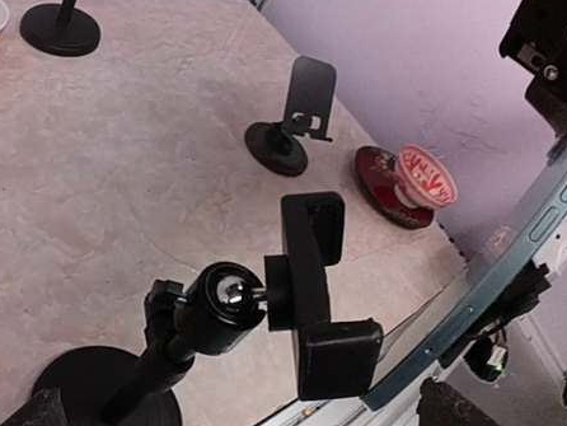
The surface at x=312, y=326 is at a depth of 12.7cm.
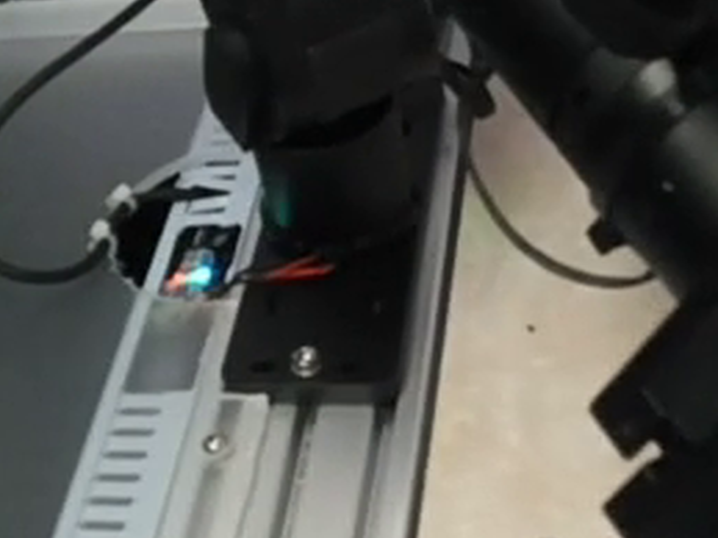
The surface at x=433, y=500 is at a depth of 49.7cm.
